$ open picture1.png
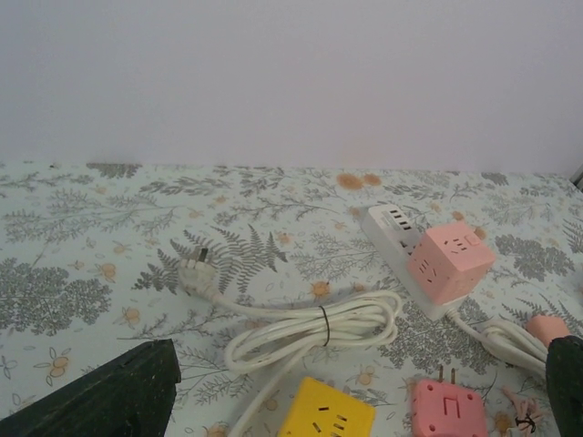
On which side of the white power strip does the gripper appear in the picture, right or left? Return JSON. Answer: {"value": "left"}
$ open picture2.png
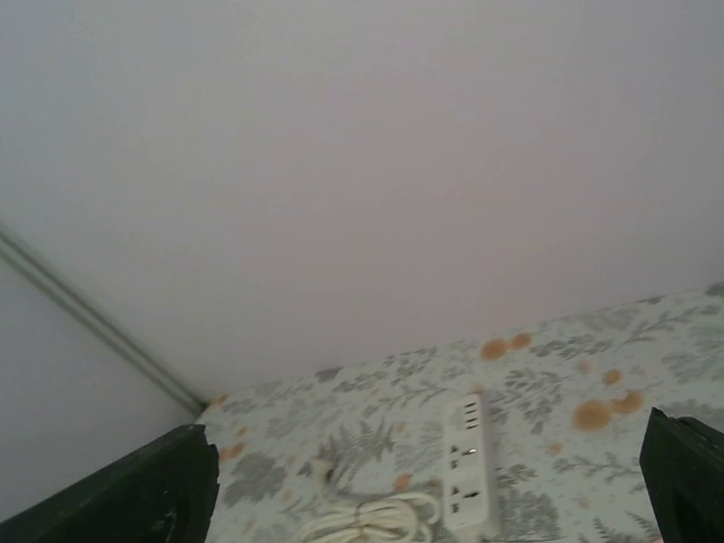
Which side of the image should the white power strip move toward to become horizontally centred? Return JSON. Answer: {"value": "left"}
